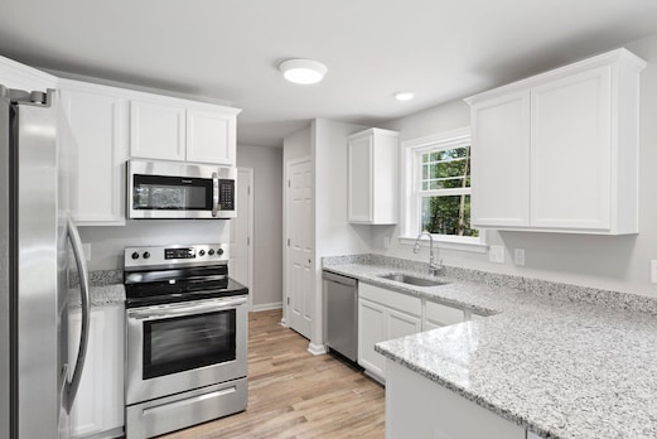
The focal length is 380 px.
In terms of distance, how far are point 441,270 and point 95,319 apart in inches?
100

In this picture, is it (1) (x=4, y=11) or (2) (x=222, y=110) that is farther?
(2) (x=222, y=110)

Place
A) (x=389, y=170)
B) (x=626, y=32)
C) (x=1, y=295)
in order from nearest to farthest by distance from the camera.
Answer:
(x=1, y=295)
(x=626, y=32)
(x=389, y=170)

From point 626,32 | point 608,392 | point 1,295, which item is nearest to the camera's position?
point 1,295

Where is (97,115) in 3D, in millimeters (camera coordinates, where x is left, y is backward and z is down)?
(1543, -2660, -701)

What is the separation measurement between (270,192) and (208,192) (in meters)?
2.57

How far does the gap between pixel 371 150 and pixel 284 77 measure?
129 centimetres

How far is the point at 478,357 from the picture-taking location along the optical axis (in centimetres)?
138

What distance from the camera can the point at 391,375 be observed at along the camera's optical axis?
1468 mm

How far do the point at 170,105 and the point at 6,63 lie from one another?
3.02ft

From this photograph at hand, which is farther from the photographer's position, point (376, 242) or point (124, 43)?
point (376, 242)

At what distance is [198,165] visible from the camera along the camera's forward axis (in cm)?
297

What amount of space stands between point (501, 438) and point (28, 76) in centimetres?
291

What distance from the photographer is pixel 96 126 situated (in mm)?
2659

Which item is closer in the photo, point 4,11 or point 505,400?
point 505,400

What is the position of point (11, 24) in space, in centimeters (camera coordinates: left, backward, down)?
(164, -208, -101)

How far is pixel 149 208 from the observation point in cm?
277

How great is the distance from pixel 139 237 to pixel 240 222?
7.65 feet

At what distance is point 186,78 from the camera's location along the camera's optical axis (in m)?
2.84

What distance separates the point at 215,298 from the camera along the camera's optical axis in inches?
105

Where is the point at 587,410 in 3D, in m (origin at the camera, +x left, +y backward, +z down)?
(-0.72, -1.01, 0.53)

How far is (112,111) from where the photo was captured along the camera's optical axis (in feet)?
8.87

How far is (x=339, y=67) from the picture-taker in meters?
2.55
